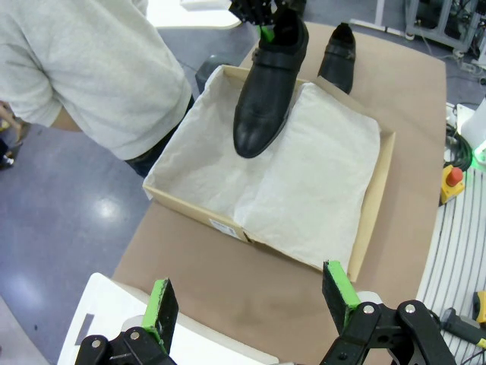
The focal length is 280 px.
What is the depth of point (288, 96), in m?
0.416
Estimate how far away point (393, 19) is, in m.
2.011
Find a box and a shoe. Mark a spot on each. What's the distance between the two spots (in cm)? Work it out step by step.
Box: pixel (213, 220), depth ≈ 47.1 cm
Shoe: pixel (262, 106), depth ≈ 41.0 cm
Gap in the image plane ≈ 19.7 cm
Depth gap = 47.1 - 41.0 = 6.1 cm
Total distance = √(gap in the image plane² + depth gap²) = √(19.7² + 6.1²) = 20.6 cm
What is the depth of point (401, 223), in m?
0.497
